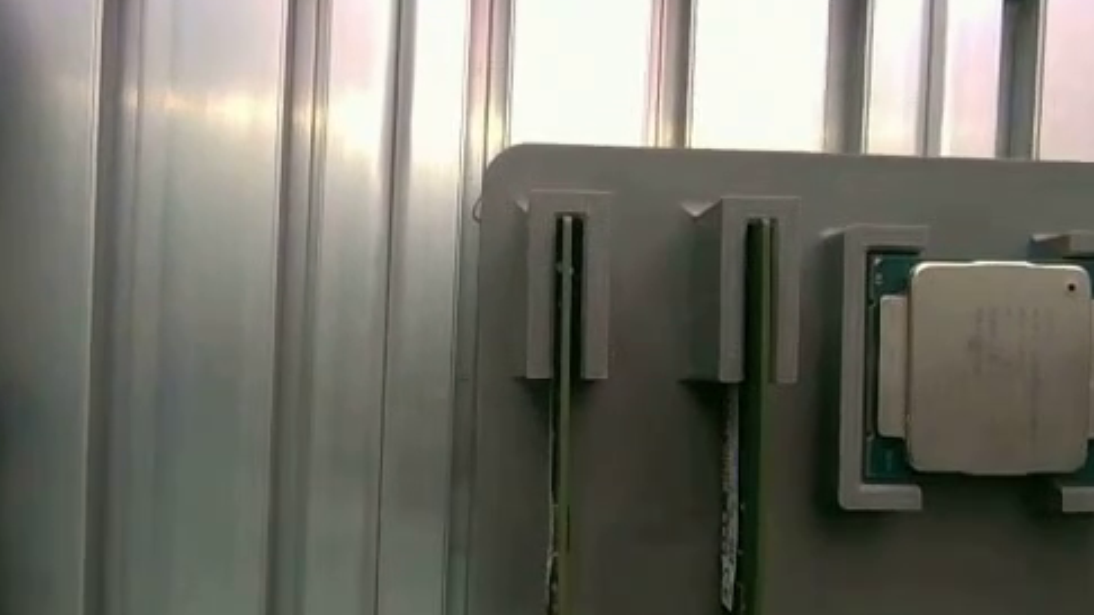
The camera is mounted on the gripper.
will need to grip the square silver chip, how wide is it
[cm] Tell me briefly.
That'd be about 3.8 centimeters.
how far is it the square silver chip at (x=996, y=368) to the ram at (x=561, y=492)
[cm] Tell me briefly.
About 9.2 centimeters, straight-line.
